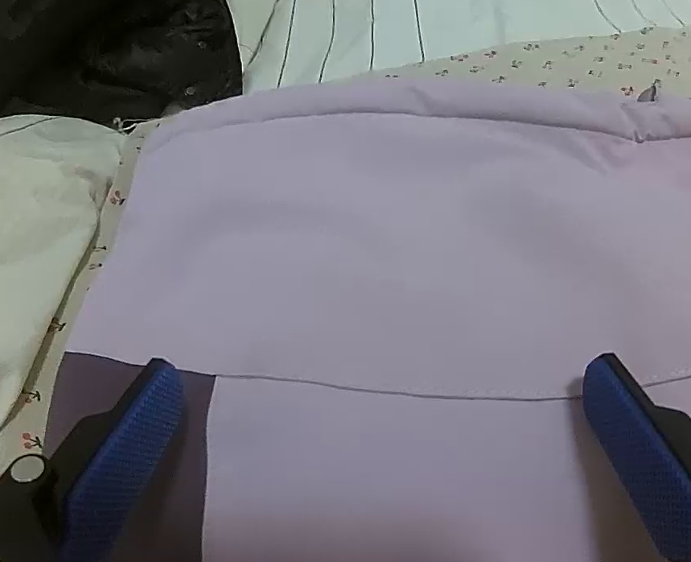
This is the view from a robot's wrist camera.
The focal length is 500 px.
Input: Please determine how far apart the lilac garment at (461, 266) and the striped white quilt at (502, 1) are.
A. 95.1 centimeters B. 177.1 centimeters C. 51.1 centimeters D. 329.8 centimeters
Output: C. 51.1 centimeters
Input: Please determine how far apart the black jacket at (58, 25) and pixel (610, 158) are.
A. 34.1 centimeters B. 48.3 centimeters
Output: B. 48.3 centimeters
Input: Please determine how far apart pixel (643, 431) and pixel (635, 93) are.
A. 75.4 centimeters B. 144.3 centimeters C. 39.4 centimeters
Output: C. 39.4 centimeters
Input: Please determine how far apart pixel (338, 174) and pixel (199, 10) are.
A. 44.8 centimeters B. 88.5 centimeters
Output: A. 44.8 centimeters
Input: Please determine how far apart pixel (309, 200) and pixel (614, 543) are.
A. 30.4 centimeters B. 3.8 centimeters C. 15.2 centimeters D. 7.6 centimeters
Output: C. 15.2 centimeters
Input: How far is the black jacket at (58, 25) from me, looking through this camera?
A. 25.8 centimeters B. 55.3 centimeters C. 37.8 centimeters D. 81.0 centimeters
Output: C. 37.8 centimeters
